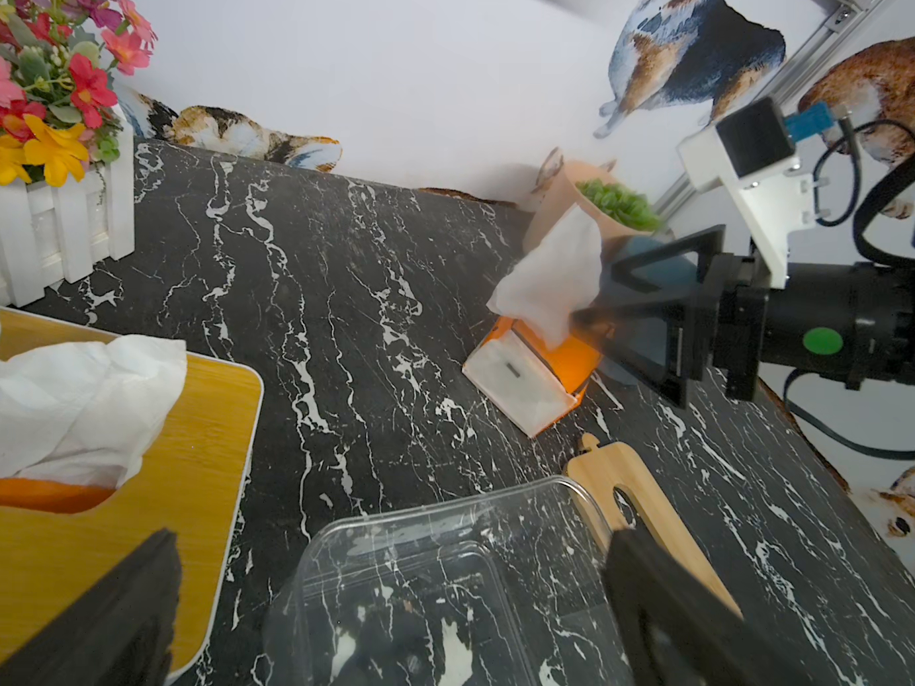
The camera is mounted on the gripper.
Give the depth of the white tissue at x=548, y=285 relative to the camera.
[a] 0.432 m [b] 0.938 m
[a] 0.432 m
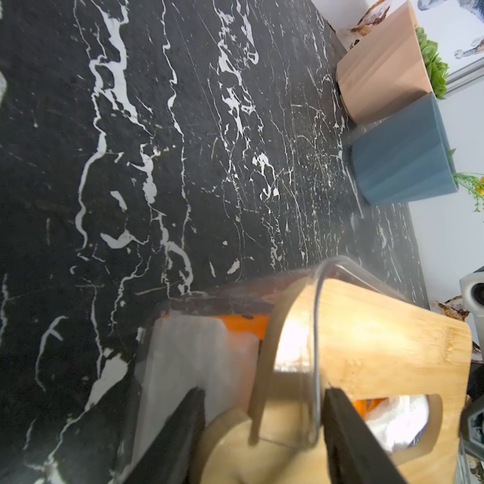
Give the depth of the blue pot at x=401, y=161 relative to the camera.
[a] 0.379 m [b] 0.251 m
[a] 0.379 m
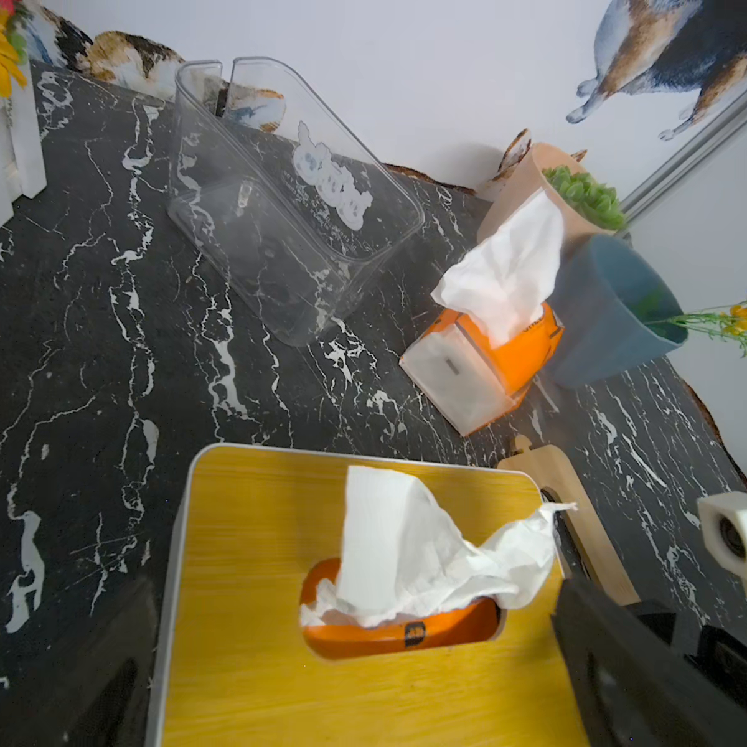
Give the depth of the white tissue at x=497, y=286 relative to the camera.
[a] 0.370 m [b] 0.251 m
[a] 0.370 m
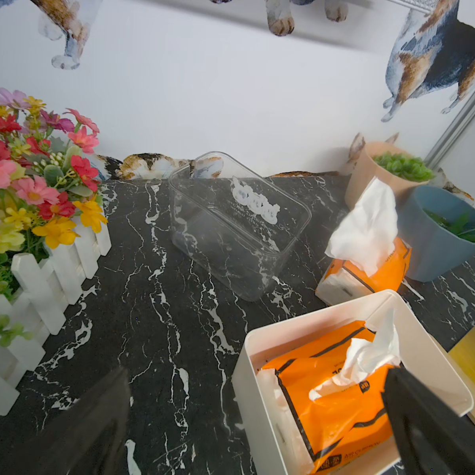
Give the depth of the flower planter at x=441, y=251 relative to the camera.
[a] 0.420 m [b] 0.610 m
[a] 0.420 m
